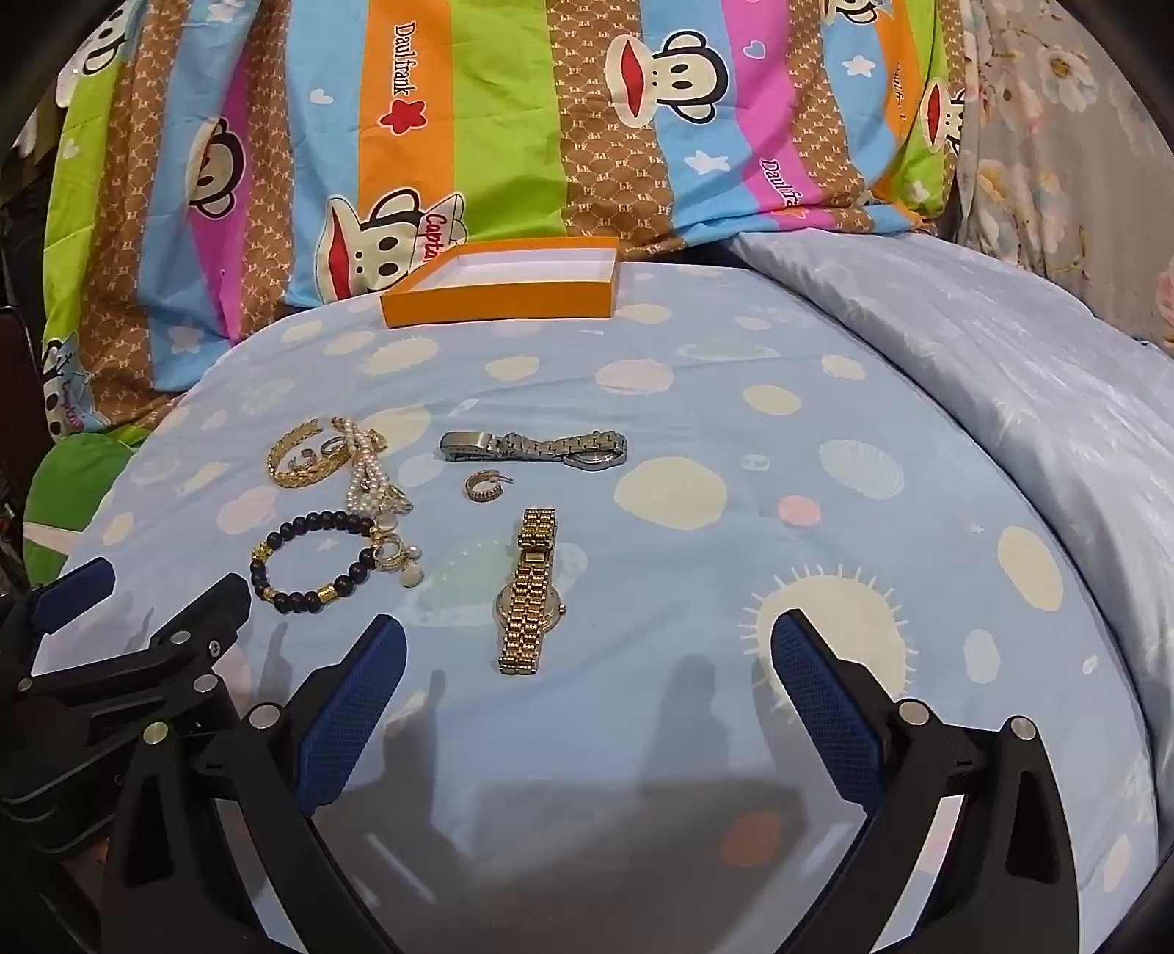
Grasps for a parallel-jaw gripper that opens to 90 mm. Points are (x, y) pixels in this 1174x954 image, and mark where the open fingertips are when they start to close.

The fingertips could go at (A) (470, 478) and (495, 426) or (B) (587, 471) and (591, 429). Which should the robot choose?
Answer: A

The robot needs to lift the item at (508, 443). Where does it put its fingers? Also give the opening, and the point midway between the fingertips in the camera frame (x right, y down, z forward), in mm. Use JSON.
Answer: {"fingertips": [[495, 471], [507, 430]], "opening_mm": 32, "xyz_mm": [-43, -22, 221]}

